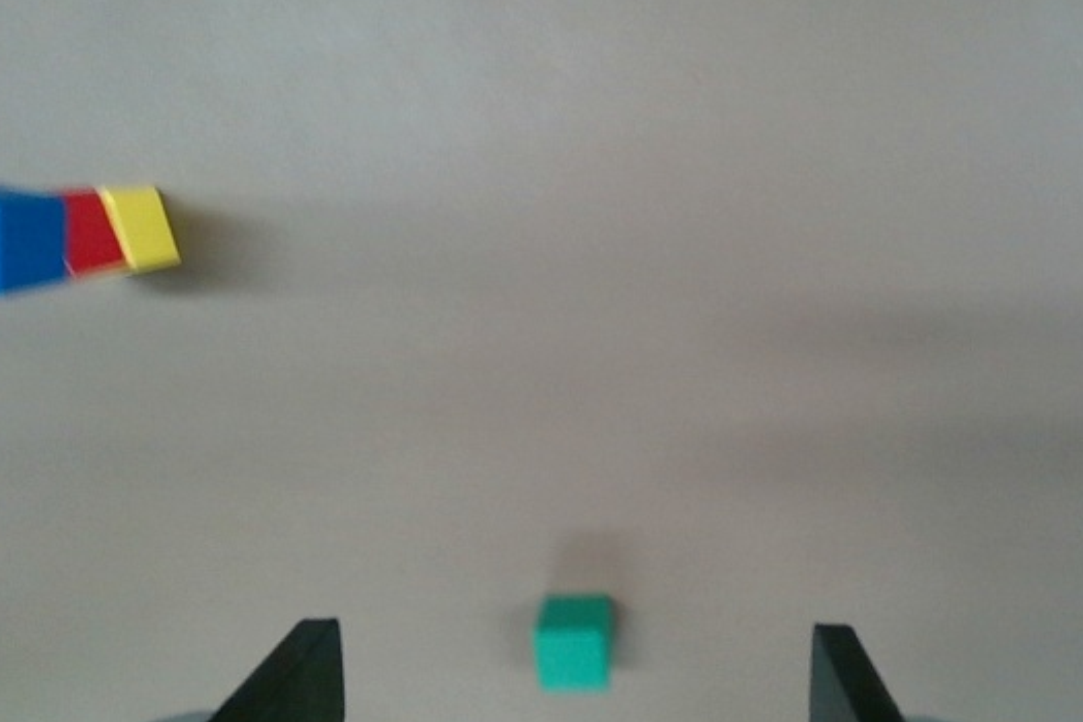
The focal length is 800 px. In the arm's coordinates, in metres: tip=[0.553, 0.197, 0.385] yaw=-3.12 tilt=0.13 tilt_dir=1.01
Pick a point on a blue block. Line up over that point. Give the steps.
Blue block: at (17, 225)
Spot straight below the gripper: (657, 314)
Gap right in the image ≈ -0.330 m
Gap up in the image ≈ 0.072 m
Image right, in the arm's axes = (cos(yaw), sin(yaw)) = (cos(-3.12), sin(-3.12)) = (-1.000, -0.022)
Image up, in the arm's axes = (-sin(yaw), cos(yaw)) = (0.022, -1.000)
Move = gap right · image right + gap up · image up = -0.330 · (-1.000, -0.022) + 0.072 · (0.022, -1.000) = (0.332, -0.065) m
Goal = tip + move = (0.553, 0.197) + (0.332, -0.065) = (0.885, 0.132) m
Distance to move = √(0.332² + (-0.065)²) = 0.338 m
Already lined up (within 0.02 m)? 0.338 ≥ 0.02, so no
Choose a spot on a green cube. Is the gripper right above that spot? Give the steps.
Green cube: at (576, 624)
Spot straight below the gripper: (657, 314)
Gap right in the image ≈ -0.059 m
Gap up in the image ≈ -0.219 m
Image right, in the arm's axes = (cos(yaw), sin(yaw)) = (cos(-3.12), sin(-3.12)) = (-1.000, -0.022)
Image up, in the arm's axes = (-sin(yaw), cos(yaw)) = (0.022, -1.000)
Move = gap right · image right + gap up · image up = -0.059 · (-1.000, -0.022) + (-0.219) · (0.022, -1.000) = (0.054, 0.220) m
Goal = tip + move = (0.553, 0.197) + (0.054, 0.220) = (0.607, 0.417) m
Distance to move = √(0.054² + 0.220²) = 0.227 m
Lined up (within 0.02 m)? 0.227 ≥ 0.02, so no
